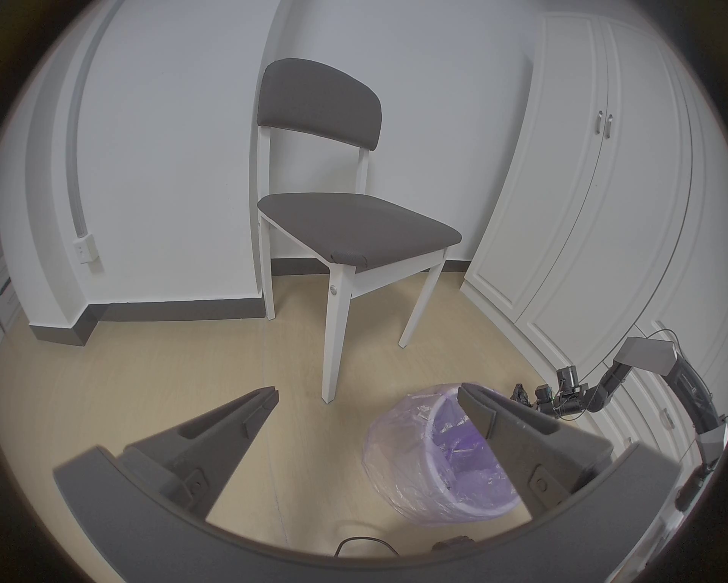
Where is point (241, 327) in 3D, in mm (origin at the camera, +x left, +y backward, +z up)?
(424, -611, -122)

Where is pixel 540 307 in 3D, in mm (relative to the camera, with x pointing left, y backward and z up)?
(-758, -670, -63)

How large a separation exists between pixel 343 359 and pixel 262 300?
1.108ft

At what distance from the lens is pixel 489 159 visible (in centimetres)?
87.0

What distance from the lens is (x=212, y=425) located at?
5.0 centimetres

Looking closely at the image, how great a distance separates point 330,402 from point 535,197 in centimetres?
110.9

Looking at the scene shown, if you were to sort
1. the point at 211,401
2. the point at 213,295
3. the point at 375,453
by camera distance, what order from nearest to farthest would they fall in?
the point at 375,453 < the point at 211,401 < the point at 213,295

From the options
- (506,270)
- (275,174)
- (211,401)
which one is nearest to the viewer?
(211,401)

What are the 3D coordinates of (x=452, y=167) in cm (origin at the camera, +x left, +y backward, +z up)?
(-45.0, -84.8, 63.9)

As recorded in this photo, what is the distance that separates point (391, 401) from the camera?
520mm

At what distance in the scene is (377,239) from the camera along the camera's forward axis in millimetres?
277

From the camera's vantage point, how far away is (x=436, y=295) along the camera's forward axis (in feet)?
3.39

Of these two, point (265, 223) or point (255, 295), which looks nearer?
point (265, 223)

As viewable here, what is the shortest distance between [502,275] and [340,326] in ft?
2.96

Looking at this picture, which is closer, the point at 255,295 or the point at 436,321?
the point at 255,295

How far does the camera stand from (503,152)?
0.86 m

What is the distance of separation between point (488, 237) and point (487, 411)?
1085 mm

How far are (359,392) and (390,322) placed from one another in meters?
0.34

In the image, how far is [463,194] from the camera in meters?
0.97

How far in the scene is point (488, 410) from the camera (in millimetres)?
60

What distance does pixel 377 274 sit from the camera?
0.31 meters

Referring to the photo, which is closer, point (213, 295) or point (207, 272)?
point (207, 272)

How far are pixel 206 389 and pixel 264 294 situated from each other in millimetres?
341
